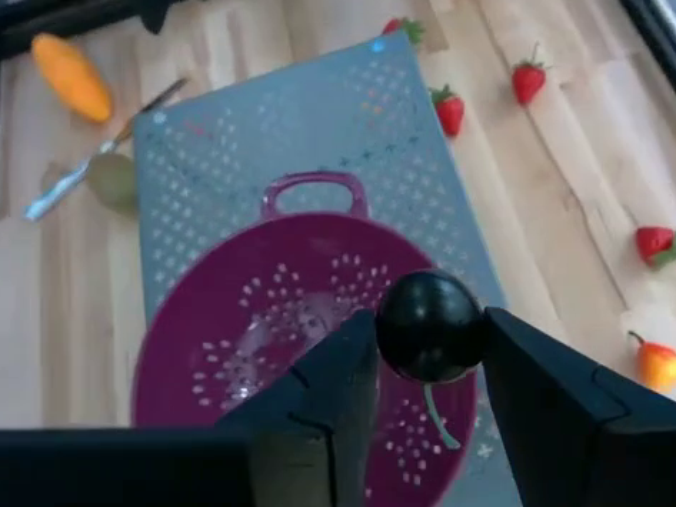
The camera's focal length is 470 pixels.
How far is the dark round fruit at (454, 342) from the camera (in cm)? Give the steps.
True span ≈ 2.1 cm
Edge pixels: (405, 378), (483, 322)
Apparent span = √((483 − 405)² + (378 − 322)²) = 96 px
Distance from the camera = focal length × true span ÷ apparent span = 470 × 2.1 ÷ 96 = 10.3 cm
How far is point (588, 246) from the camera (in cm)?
40.5
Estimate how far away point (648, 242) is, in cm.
37.9
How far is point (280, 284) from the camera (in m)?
0.248
